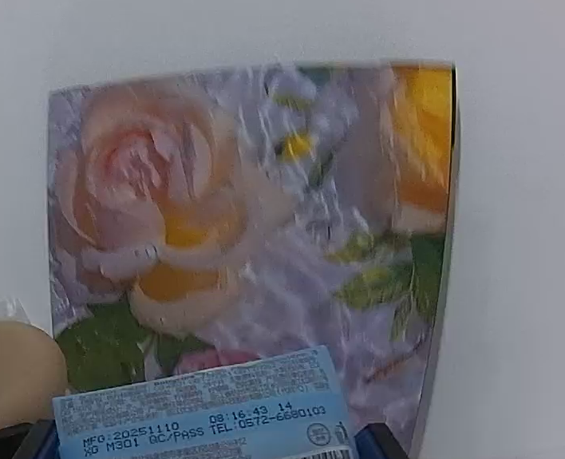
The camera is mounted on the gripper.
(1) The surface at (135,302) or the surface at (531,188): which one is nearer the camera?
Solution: surface at (531,188)
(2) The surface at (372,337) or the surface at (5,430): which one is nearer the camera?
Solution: surface at (5,430)
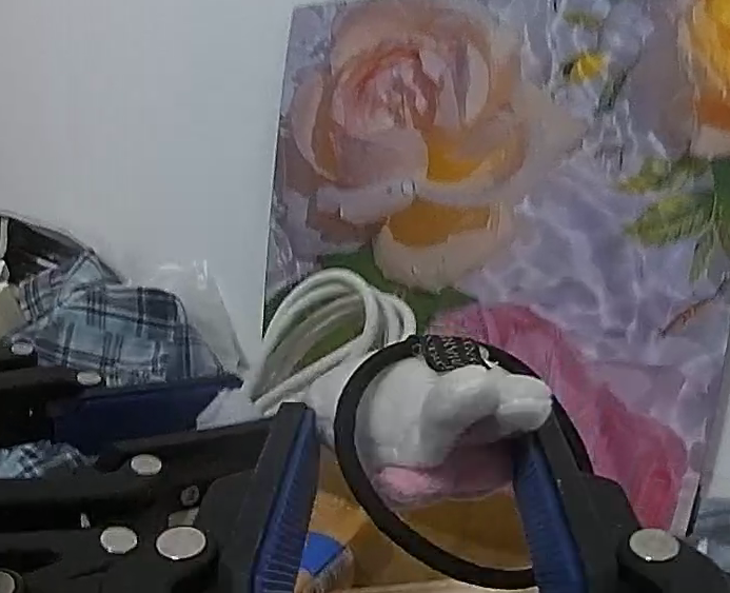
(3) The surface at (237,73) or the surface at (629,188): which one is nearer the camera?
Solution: surface at (629,188)
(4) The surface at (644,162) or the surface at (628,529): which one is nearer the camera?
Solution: surface at (628,529)
